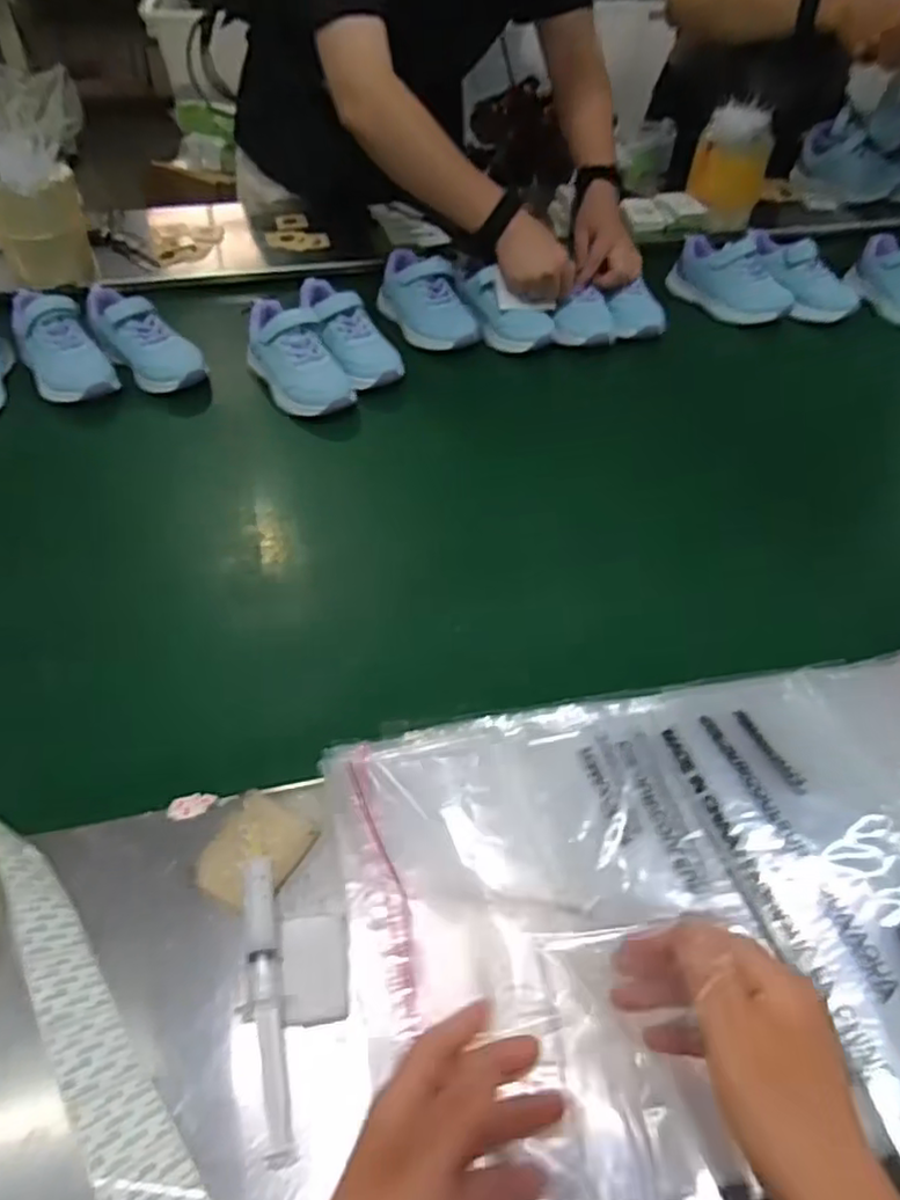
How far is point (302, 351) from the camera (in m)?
0.777
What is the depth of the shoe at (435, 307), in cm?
91.1
